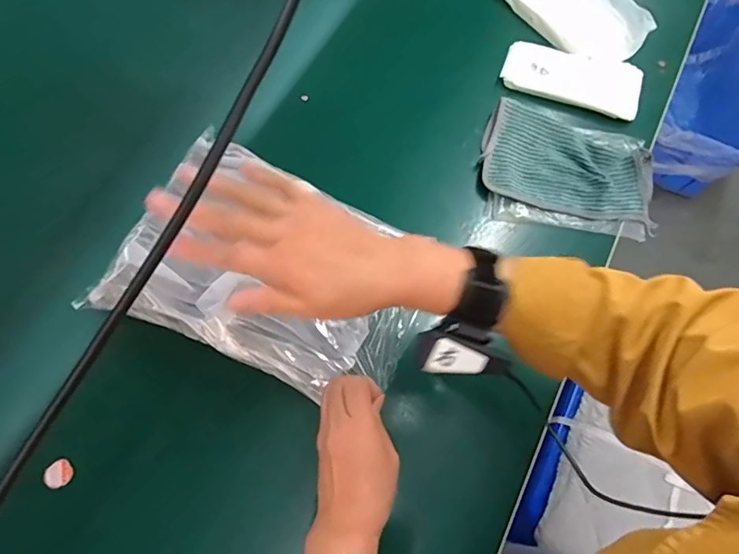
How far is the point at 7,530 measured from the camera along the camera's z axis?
0.57 metres

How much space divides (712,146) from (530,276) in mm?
1214

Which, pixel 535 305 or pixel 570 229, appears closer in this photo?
pixel 535 305

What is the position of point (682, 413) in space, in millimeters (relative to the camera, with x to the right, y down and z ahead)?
(188, 82, 284)

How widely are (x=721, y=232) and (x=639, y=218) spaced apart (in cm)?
133.3

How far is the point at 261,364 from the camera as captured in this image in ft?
1.56

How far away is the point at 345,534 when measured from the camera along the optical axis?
0.37 m

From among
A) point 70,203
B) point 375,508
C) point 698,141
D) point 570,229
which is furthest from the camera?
point 698,141

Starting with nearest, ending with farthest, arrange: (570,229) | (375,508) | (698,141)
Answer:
1. (375,508)
2. (570,229)
3. (698,141)

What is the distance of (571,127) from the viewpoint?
2.038 feet

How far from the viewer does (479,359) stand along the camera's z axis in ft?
1.19

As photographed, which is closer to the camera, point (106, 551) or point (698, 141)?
point (106, 551)

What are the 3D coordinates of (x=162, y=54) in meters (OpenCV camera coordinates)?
(-0.310, -0.338, 0.750)

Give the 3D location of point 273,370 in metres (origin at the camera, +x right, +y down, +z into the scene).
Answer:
(-0.089, 0.087, 0.476)

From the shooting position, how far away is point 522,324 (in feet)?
1.14

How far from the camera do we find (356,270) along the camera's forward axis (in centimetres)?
33.9

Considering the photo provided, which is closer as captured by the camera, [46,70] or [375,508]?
[375,508]

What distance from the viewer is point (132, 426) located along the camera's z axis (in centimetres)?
69.3

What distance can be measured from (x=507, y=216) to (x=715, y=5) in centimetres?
139.3

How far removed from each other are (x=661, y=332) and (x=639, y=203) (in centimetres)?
34.2

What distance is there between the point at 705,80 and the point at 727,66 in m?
0.09

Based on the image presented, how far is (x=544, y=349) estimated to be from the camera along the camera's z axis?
1.156 feet

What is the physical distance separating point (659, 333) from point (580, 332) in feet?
0.17
